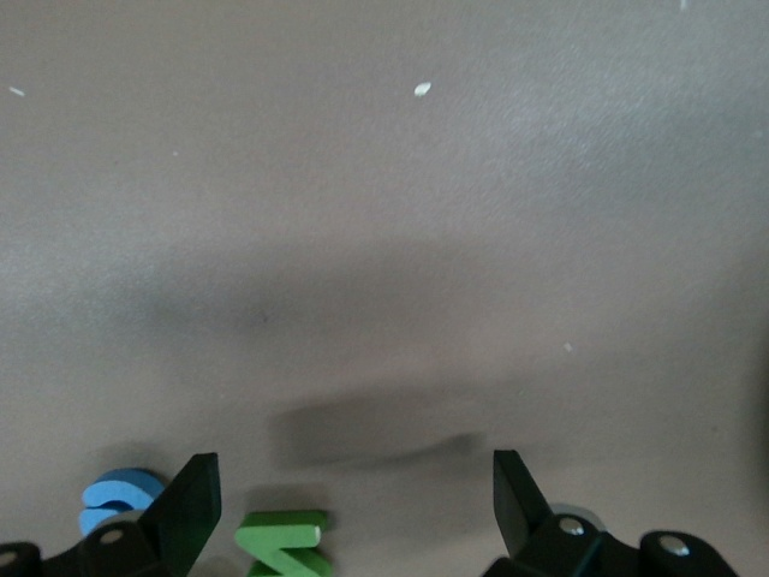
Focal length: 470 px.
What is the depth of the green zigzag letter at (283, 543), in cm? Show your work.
True size ≈ 3.0 cm
Endpoints: (238, 543), (317, 543)
Apparent size = 317 − 238 = 79 px
Depth = focal length × true size / apparent size = 470 × 3.0 / 79 = 17.8 cm
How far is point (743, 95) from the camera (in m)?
0.144
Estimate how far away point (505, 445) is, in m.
0.165
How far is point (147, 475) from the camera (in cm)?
17.3
